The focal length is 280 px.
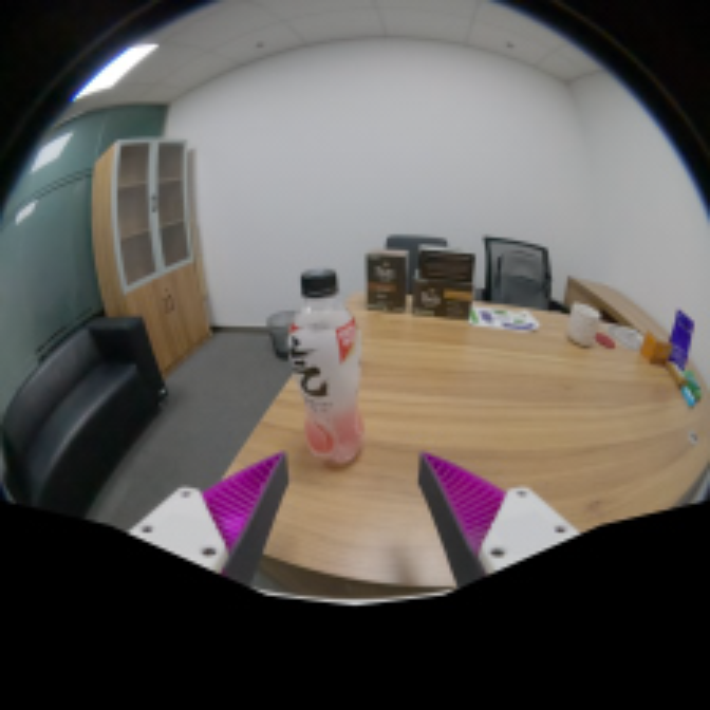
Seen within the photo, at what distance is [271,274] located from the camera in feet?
6.623

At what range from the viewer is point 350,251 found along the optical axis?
1.833 m

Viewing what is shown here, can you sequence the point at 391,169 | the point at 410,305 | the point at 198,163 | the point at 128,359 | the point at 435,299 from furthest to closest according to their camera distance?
the point at 198,163 > the point at 391,169 > the point at 128,359 > the point at 410,305 > the point at 435,299

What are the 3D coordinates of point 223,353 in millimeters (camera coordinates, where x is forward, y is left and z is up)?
(2018, 1041, 6)

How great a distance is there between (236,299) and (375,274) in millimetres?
1881

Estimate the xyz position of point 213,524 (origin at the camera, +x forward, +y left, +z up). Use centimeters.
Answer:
(7.1, 4.8, -5.7)

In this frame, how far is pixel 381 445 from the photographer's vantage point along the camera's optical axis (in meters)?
0.329

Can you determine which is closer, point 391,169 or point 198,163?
point 391,169

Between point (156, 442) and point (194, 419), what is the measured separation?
281 millimetres

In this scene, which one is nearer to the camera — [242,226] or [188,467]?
[188,467]

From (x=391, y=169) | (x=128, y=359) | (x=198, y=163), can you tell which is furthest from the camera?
(x=198, y=163)

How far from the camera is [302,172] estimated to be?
159.5 cm

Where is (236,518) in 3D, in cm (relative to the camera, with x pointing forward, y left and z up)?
(8.4, 4.5, -6.2)

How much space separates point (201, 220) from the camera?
1875 mm

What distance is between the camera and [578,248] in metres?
1.401

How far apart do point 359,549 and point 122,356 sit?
5.562ft

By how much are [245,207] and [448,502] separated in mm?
2233

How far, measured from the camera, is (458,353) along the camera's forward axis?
515 millimetres

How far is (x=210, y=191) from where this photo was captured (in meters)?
1.737

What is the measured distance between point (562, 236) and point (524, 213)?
1.145ft

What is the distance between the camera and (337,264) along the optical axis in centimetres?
189.5

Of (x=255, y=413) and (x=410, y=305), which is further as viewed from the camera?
(x=255, y=413)

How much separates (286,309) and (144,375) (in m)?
1.225
